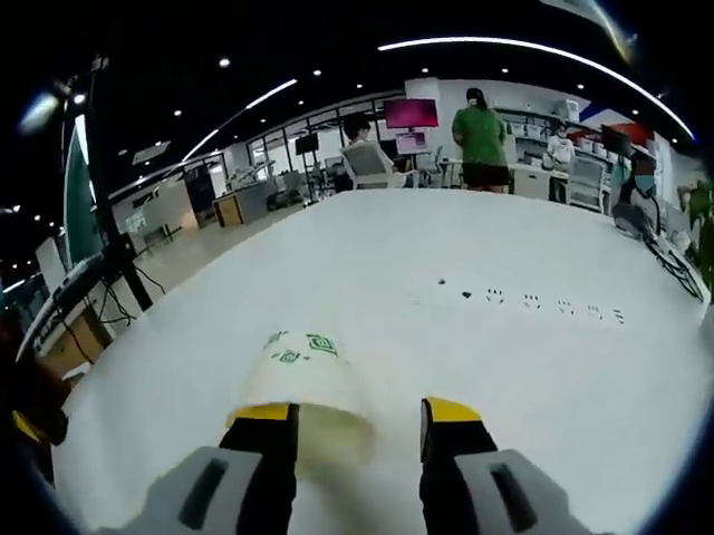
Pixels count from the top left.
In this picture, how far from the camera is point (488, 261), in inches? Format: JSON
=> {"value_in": 11.1}
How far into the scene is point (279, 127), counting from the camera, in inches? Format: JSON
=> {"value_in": 183.2}
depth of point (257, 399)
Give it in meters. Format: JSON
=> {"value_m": 0.093}
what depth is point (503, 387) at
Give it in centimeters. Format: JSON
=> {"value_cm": 13.3}
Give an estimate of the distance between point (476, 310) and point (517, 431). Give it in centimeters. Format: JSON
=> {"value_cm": 12.7}
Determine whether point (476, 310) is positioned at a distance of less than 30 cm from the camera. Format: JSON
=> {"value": true}
